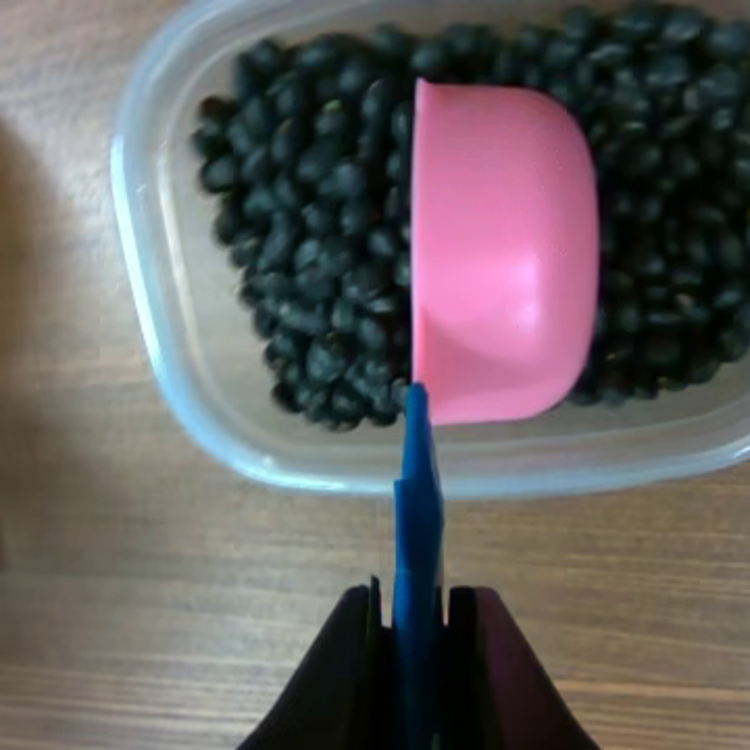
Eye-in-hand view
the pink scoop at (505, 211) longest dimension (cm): 6.4
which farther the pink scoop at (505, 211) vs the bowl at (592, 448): bowl
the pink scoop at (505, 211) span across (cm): 3.4
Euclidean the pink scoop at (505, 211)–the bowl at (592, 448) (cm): 6.0
